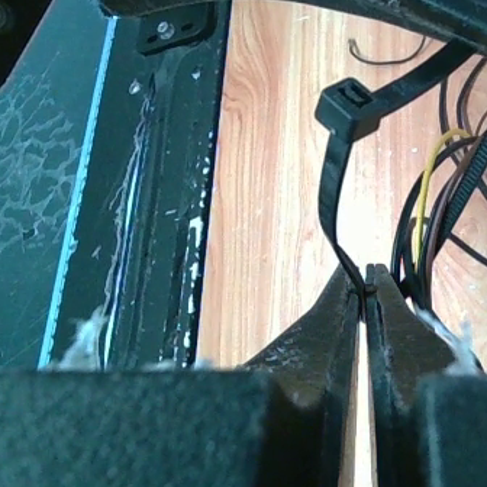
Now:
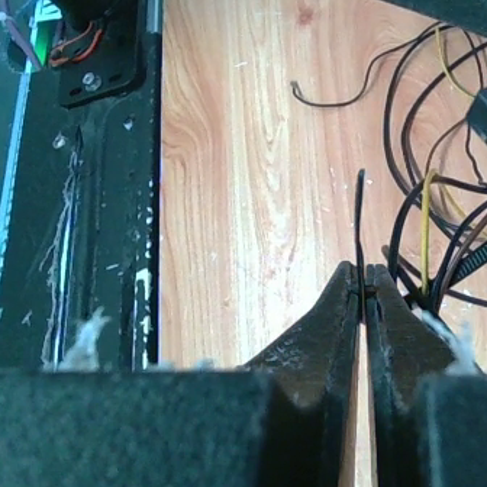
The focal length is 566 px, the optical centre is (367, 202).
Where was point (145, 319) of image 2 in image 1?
[194, 265]
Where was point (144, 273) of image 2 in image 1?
[197, 221]
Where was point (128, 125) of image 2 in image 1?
[195, 75]
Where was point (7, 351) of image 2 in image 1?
[79, 280]
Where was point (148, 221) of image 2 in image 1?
[205, 171]
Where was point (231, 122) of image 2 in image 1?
[288, 78]
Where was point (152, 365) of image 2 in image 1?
[196, 310]
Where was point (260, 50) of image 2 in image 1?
hidden
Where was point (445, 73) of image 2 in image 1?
out of view
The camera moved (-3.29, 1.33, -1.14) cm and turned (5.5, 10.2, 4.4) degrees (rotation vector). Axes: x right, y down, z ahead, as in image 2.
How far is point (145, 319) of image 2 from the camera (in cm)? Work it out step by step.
In image 1: (194, 265)
Lens distortion: small
With the camera's turn undone = (194, 265) rotated by (-5.5, -10.2, -4.4) degrees = (80, 346)
Disparity in x = 80 - 145 = -65 px
Pixels from centre = 80 - 367 = -287 px
Depth = (focal length * move right - pixels from centre * move ahead) / disparity = (566 * (-3.29) - (-287) * (-1.14)) / (-65) = (-1862.14 - 327.18) / (-65) = -2189.32 / (-65) = 33.7 cm
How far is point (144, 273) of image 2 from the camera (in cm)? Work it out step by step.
In image 1: (197, 221)
Lens distortion: small
With the camera's turn undone = (197, 221) rotated by (-5.5, -10.2, -4.4) degrees = (82, 298)
Disparity in x = 82 - 144 = -62 px
Pixels from centre = 82 - 367 = -285 px
Depth = (focal length * move right - pixels from centre * move ahead) / disparity = (566 * (-3.29) - (-285) * (-1.14)) / (-62) = (-1862.14 - 324.9) / (-62) = -2187.04 / (-62) = 35.3 cm
